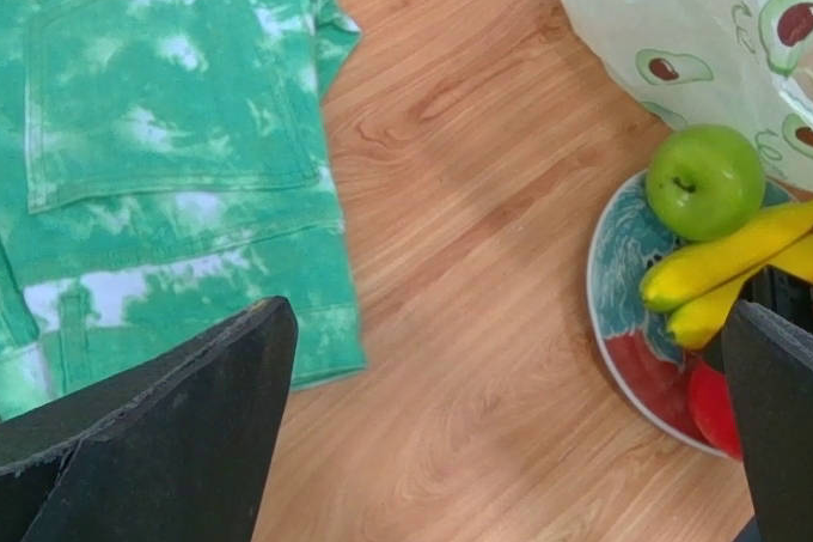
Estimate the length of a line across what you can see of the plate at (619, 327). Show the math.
Actual size ≈ 16.5 cm
Opposite edges: (616, 192), (666, 432)
Apparent size = √((666 − 616)² + (432 − 192)²) = 245 px
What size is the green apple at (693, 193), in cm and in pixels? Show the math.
Actual size ≈ 7.8 cm
Opposite edges: (663, 224), (747, 140)
Apparent size = √((747 − 663)² + (224 − 140)²) = 119 px
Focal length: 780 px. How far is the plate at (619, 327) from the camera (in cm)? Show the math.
Depth = focal length × actual size ÷ apparent size = 780 × 16.5 ÷ 245 = 52.5 cm
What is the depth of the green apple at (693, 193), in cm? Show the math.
Depth = focal length × actual size ÷ apparent size = 780 × 7.8 ÷ 119 = 51.1 cm
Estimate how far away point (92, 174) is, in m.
0.439
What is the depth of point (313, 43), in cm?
51.8
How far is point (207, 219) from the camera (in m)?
0.455
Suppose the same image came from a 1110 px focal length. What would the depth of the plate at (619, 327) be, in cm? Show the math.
Depth = focal length × actual size ÷ apparent size = 1110 × 16.5 ÷ 245 = 74.8 cm
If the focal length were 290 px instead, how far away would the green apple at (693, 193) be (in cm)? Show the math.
Depth = focal length × actual size ÷ apparent size = 290 × 7.8 ÷ 119 = 19.0 cm
